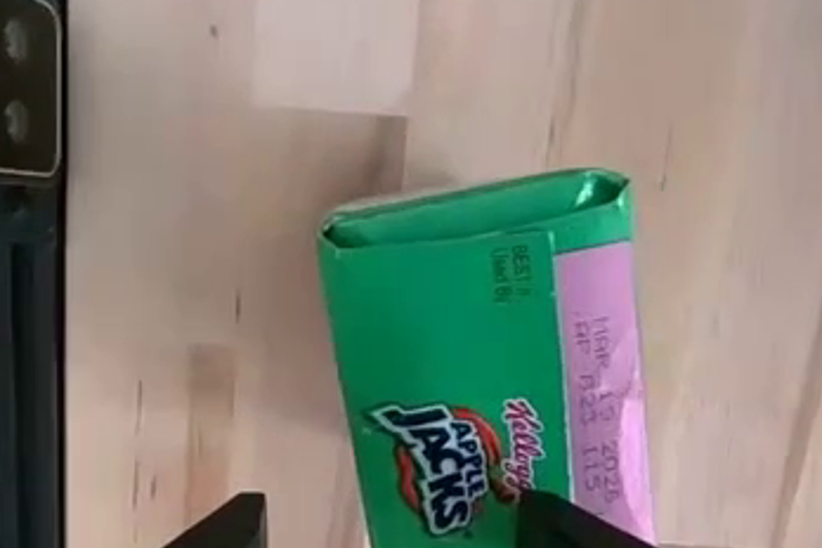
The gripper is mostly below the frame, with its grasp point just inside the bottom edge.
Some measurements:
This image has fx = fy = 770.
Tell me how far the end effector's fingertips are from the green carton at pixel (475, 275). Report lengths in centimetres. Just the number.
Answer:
3.6
